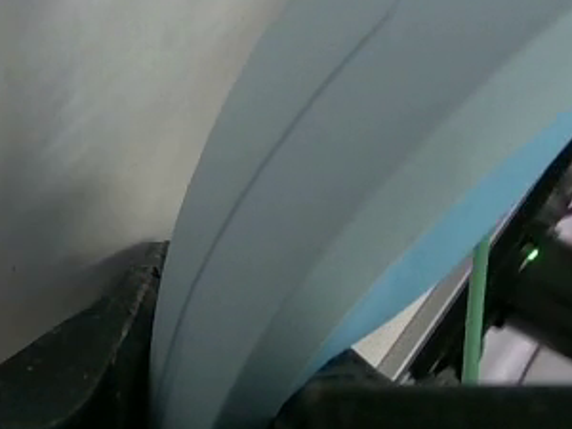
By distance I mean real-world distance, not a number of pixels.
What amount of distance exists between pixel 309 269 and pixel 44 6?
58 mm

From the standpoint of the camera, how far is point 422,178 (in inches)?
2.46

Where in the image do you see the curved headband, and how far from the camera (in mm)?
(405,98), 64 mm

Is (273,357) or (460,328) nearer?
(273,357)

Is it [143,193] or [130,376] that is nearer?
[130,376]

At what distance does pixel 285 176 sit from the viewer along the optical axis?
71 mm

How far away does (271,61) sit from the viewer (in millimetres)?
83

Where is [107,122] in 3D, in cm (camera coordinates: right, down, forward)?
(-2.9, -1.5, 11.9)

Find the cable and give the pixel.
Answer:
(477, 307)

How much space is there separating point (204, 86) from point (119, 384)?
70mm

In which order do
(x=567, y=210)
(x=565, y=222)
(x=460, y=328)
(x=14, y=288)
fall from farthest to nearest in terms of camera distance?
(x=565, y=222) → (x=567, y=210) → (x=460, y=328) → (x=14, y=288)

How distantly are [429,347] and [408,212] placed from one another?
0.336 m

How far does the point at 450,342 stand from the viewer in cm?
41.1

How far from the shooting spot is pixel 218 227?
79 mm

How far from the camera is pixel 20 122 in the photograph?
0.341 feet

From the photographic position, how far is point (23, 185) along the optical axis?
110mm

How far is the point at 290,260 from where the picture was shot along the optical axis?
6.8cm

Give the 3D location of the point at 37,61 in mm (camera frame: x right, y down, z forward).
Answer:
(-35, -21, 102)
